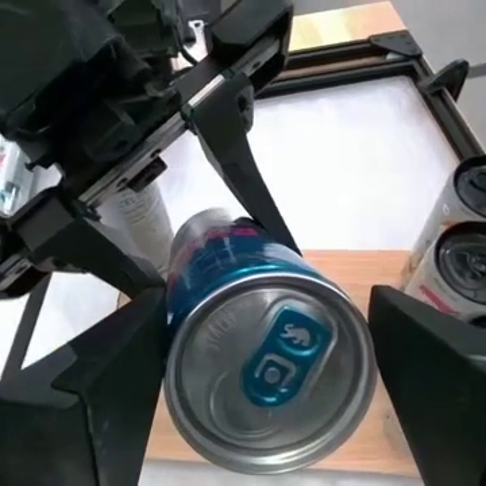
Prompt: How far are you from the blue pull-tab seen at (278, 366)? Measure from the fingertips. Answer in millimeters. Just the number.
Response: 14

